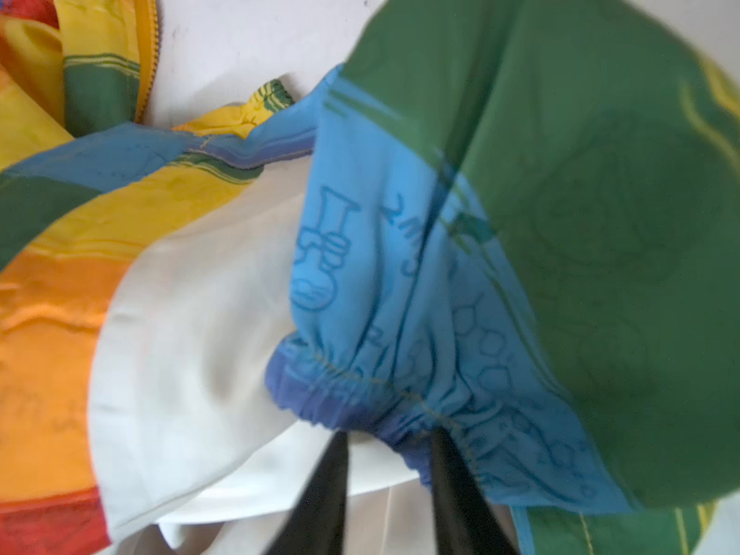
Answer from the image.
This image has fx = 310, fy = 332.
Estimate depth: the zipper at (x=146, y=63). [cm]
18.8 cm
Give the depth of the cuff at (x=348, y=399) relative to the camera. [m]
0.098 m
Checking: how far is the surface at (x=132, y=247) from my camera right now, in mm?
98 mm
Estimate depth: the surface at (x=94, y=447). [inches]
3.5 in
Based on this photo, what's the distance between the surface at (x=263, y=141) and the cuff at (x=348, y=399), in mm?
116 mm
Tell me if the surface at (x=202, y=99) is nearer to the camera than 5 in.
No
